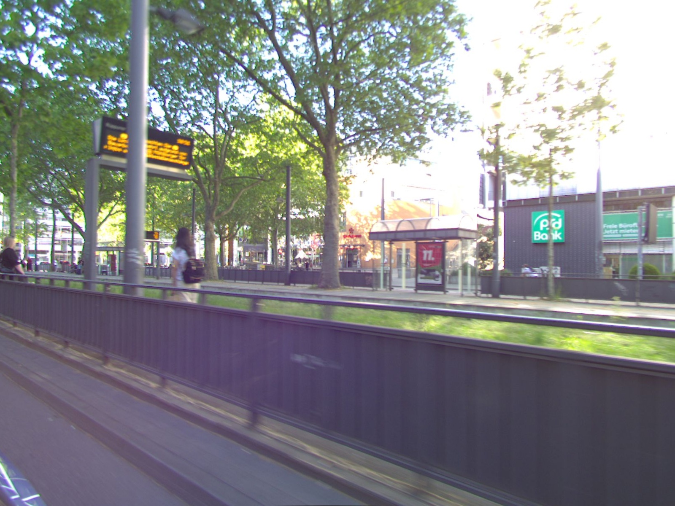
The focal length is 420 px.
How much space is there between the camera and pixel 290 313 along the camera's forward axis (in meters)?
12.3

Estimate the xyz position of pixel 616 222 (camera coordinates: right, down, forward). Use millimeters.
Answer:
(21808, -2305, 33239)

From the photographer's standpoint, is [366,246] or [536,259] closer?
[536,259]

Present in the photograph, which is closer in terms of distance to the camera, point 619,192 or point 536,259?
point 619,192

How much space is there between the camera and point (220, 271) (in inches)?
1137

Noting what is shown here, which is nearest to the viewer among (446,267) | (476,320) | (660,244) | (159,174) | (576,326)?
(576,326)

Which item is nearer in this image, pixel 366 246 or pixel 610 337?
pixel 610 337

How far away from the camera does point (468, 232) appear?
1637cm

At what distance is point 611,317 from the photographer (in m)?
9.98

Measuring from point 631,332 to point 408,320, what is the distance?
4822 mm

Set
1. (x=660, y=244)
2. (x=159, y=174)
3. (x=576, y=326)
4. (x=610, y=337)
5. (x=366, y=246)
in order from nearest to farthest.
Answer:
(x=610, y=337) < (x=576, y=326) < (x=660, y=244) < (x=159, y=174) < (x=366, y=246)

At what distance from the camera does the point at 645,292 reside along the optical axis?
13.7 meters

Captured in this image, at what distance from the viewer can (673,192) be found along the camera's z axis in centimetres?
3064

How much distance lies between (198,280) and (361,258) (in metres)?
62.3

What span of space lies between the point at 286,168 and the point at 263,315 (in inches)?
701

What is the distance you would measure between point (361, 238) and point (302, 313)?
56776 millimetres

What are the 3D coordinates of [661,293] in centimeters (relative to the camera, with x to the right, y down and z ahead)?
(1014, 123, 1335)

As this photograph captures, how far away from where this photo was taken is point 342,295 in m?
15.8

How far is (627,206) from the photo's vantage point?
3818cm

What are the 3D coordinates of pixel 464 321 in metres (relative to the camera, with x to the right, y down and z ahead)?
(3.17, 1.67, 10.59)

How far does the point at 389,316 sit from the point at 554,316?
4.15 m

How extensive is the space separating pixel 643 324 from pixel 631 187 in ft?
91.1

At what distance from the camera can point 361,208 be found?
2693 inches
